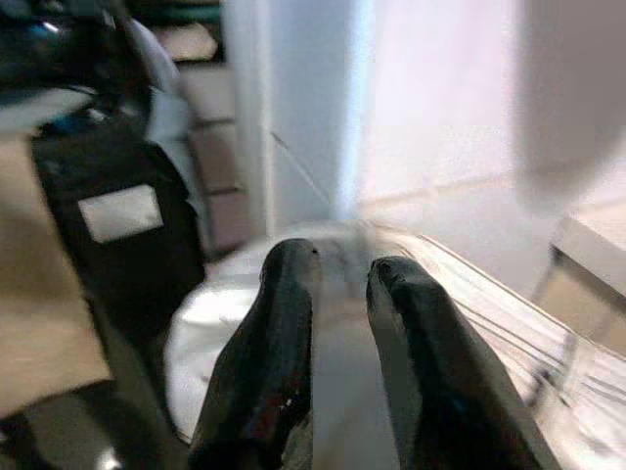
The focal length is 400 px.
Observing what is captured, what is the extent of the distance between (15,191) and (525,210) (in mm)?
431

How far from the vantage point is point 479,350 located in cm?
6.5

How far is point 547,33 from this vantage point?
21.2cm

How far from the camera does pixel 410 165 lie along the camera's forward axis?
0.761ft

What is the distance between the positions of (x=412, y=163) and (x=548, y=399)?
0.152 m

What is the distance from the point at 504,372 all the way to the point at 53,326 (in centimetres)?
48.5

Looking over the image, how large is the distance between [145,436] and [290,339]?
96.3 cm

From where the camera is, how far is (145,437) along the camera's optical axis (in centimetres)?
85.1

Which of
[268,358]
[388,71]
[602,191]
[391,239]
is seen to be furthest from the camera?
[602,191]

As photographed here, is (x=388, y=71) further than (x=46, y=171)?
No

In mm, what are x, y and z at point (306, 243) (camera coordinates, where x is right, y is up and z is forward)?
(-2, -4, 101)

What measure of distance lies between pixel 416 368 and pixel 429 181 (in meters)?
0.199

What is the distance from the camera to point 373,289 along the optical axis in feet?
0.314

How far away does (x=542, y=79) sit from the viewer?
0.757 ft

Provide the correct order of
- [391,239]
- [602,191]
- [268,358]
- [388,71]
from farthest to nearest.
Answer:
[602,191]
[391,239]
[388,71]
[268,358]

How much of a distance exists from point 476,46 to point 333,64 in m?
0.073

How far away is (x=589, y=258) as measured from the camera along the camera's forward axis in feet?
1.083

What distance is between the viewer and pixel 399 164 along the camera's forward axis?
22.8 centimetres

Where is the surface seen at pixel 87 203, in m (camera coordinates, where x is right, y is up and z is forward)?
(-0.219, 0.025, 0.384)

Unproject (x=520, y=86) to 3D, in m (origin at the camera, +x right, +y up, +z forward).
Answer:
(0.120, 0.082, 0.228)

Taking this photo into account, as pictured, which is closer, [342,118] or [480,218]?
[342,118]

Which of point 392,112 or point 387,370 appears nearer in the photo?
point 387,370

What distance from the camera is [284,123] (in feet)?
0.988
